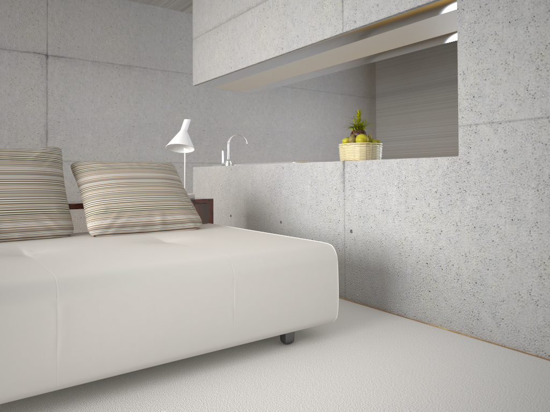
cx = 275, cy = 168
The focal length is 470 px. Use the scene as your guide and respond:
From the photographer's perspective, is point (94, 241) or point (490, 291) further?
point (94, 241)

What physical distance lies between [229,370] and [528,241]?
162cm

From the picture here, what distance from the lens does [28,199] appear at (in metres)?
2.93

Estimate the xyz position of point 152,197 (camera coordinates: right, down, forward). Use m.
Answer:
(-0.86, 0.20, 3.32)

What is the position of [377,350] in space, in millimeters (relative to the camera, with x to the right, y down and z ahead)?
(528, 942, 2448)

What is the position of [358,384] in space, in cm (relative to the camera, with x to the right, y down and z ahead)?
(36, 94, 205)

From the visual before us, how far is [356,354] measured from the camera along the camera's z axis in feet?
7.84

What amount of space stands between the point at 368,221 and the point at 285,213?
3.16ft

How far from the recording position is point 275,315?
2.38m

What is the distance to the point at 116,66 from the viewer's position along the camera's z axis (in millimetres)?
5918

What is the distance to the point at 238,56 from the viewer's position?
471cm

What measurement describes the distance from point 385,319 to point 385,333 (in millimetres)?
269

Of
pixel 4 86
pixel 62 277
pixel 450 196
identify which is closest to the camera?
pixel 62 277

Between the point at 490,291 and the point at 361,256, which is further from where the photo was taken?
the point at 361,256

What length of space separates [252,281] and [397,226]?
121 centimetres

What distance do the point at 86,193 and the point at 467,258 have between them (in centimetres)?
244

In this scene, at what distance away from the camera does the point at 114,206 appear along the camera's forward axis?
3.15m

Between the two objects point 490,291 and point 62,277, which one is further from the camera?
point 490,291

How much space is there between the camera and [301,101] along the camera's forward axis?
7640 millimetres

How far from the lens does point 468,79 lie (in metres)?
2.68

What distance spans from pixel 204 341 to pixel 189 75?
489 cm

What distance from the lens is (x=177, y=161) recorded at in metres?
6.38

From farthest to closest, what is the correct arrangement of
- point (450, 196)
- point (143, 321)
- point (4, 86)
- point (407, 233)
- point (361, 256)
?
point (4, 86) > point (361, 256) > point (407, 233) > point (450, 196) > point (143, 321)
